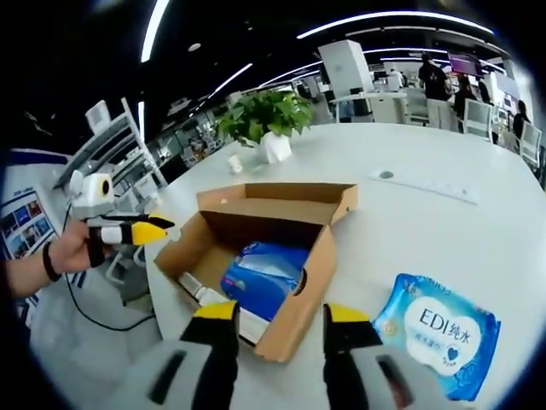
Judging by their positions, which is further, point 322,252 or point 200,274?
point 200,274

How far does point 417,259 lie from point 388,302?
0.364 ft

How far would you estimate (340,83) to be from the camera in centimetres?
388.0

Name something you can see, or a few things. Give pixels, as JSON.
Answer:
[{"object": "wet-wipe pack", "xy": [437, 332]}, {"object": "round white bench", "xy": [444, 213]}]

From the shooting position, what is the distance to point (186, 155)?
4435mm

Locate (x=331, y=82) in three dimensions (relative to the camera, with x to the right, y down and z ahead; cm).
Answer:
(150.0, -406.7, 403.7)

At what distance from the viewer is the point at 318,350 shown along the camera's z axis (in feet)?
0.56

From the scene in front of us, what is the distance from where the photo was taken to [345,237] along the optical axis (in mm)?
293

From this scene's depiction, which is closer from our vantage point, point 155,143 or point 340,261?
point 340,261

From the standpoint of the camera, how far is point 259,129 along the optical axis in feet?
1.76

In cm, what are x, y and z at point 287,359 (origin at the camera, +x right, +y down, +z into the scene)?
(0.9, 17.0, 17.1)

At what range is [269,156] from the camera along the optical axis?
0.69 m

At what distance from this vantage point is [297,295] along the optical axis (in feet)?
0.52

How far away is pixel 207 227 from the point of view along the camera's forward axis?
388 mm

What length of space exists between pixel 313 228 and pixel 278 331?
0.13 metres

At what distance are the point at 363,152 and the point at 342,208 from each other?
1.371 ft

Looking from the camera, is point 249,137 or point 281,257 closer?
point 281,257

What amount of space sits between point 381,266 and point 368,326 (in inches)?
7.20
